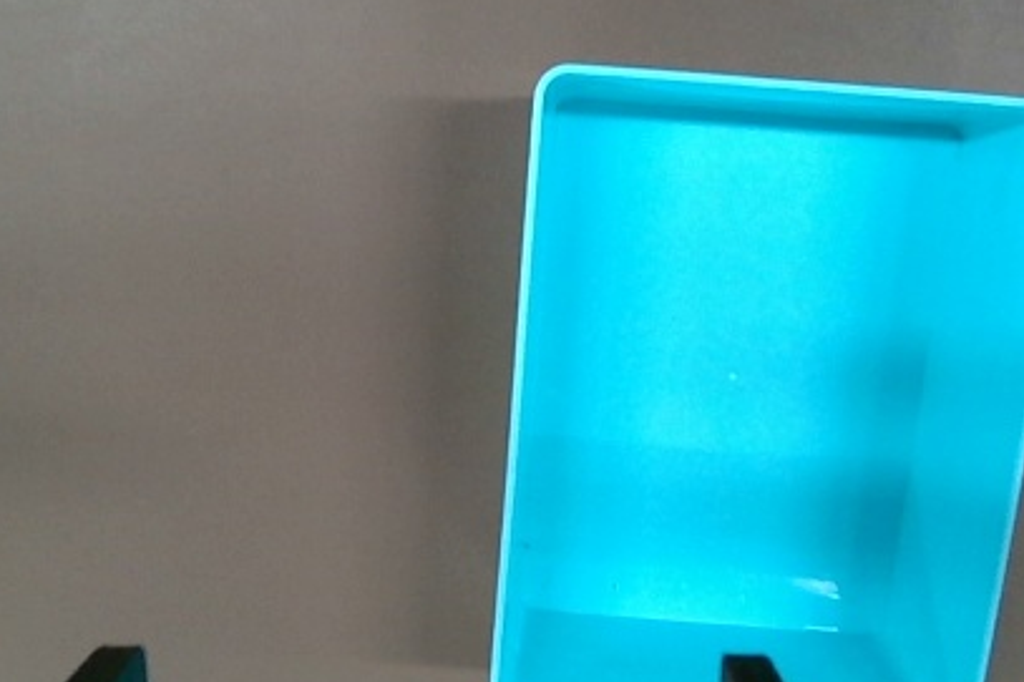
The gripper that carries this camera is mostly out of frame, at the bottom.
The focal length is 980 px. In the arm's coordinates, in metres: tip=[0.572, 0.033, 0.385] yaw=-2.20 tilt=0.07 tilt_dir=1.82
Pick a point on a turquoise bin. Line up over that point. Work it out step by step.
Turquoise bin: pixel (793, 280)
Spot straight below the gripper: (511, 306)
Offset right in the image ~ 0.155 m
Offset up in the image ~ 0.013 m
Image right, in the arm's axes = (cos(yaw), sin(yaw)) = (cos(-2.20), sin(-2.20)) = (-0.589, -0.808)
Image up, in the arm's axes = (-sin(yaw), cos(yaw)) = (0.808, -0.589)
Move = offset right * image right + offset up * image up = 0.155 * (-0.589, -0.808) + 0.013 * (0.808, -0.589) = (-0.081, -0.133) m
Goal = tip + move = (0.572, 0.033) + (-0.081, -0.133) = (0.491, -0.100) m
Distance to move = sqrt((-0.081)**2 + (-0.133)**2) = 0.156 m
Already lined up (within 0.02 m)? 0.156 >= 0.02, so no
